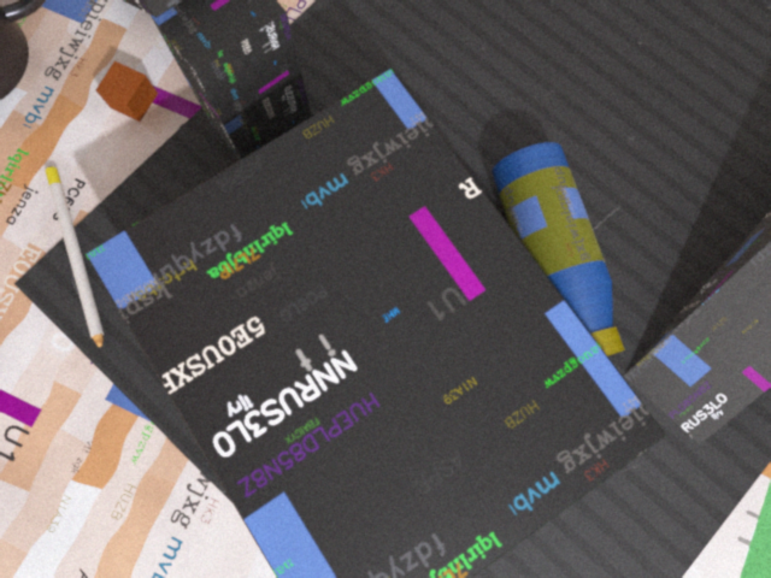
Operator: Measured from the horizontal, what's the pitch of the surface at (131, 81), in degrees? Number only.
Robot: 1
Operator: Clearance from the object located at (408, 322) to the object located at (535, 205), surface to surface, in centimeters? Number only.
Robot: 0.5
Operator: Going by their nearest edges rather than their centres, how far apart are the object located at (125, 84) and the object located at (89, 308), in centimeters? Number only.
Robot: 5.1
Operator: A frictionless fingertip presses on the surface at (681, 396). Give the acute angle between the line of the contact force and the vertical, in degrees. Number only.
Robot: 33
